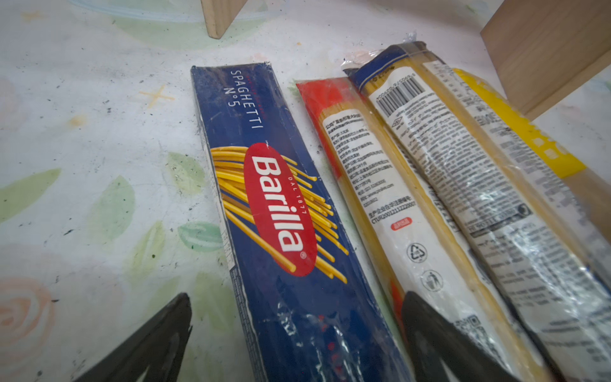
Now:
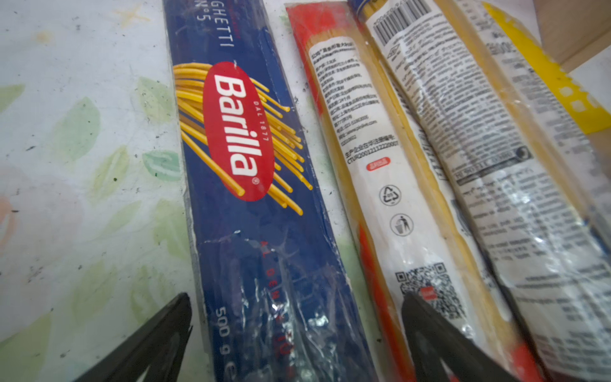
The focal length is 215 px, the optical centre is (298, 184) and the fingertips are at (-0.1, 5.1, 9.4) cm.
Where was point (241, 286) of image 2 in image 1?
[306, 364]
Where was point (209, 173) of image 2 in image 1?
[260, 251]
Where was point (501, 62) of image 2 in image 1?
[489, 131]
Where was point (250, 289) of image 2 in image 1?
[315, 366]
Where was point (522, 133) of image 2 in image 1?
[519, 192]
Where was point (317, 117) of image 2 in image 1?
[335, 178]
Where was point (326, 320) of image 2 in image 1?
out of view
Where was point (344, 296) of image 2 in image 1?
[397, 360]
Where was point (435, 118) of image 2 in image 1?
[442, 179]
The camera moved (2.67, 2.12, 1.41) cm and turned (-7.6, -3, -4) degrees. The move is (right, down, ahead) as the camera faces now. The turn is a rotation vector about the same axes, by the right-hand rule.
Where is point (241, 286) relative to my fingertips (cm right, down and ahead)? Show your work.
Same point in image 1: (306, 364)
Lens distortion: small
Corrected for the turn = (306, 364) rotated by (7.6, 3, 4) degrees = (306, 321)
Parallax in x = 306 − 241 = 65 px
Pixels from centre = 306 − 298 = 8 px
Depth = (focal length × move right − pixels from centre × move ahead) / parallax = (215 × 2.67 − 8 × 1.41) / 65 = (574.05 − 11.28) / 65 = 562.77 / 65 = 8.7 cm
Right of the camera ≈ -2.3 cm
Down from the camera ≈ 3.9 cm
Offset = (right, down, depth) − fingertips = (-2.3, 3.9, 8.7) − (-0.1, 5.1, 9.4) = (-2.2, -1.2, -0.7) cm
Between the fingers? maybe
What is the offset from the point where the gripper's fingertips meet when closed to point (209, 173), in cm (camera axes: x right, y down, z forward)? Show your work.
Same point in image 1: (260, 251)
Lens distortion: small
Corrected for the turn = (260, 251) rotated by (7.6, 3, 4) degrees = (269, 218)
Parallax in x = 269 − 209 = 60 px
Pixels from centre = 269 − 298 = -29 px
Depth = (focal length × move right − pixels from centre × move ahead) / parallax = (215 × 2.67 − (-29) × 1.41) / 60 = (574.05 − (-40.89)) / 60 = 614.94 / 60 = 10.2 cm
Right of the camera = (x − centre x) × depth / focal length = (209 − 298) × 10.2 / 215 = -4.2 cm
Down from the camera = (y − centre y) × depth / focal length = (173 − 184) × 10.2 / 215 = -0.5 cm
Offset = (right, down, depth) − fingertips = (-4.2, -0.5, 10.2) − (-0.1, 5.1, 9.4) = (-4.1, -5.6, 0.8) cm
Between the fingers? no
